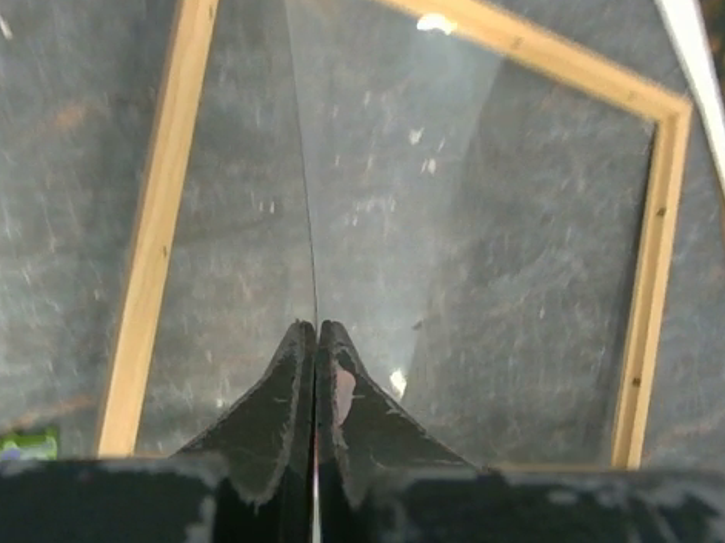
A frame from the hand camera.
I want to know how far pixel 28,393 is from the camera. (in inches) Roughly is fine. 15 inches
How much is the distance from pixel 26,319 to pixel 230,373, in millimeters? 128 millimeters
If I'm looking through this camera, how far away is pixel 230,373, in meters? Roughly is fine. 0.43 meters
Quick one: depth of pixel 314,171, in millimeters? 442 millimeters
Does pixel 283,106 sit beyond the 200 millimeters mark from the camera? Yes
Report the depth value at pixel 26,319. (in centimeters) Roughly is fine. 37 centimeters
